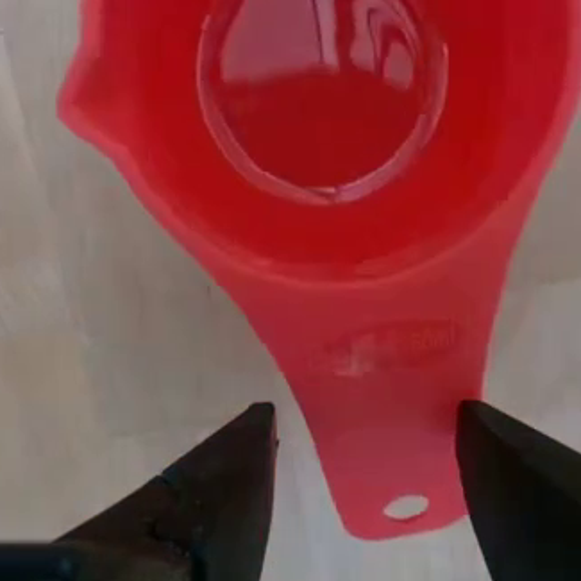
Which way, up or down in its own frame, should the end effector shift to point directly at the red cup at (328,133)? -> up
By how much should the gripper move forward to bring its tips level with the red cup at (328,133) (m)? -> 0.037
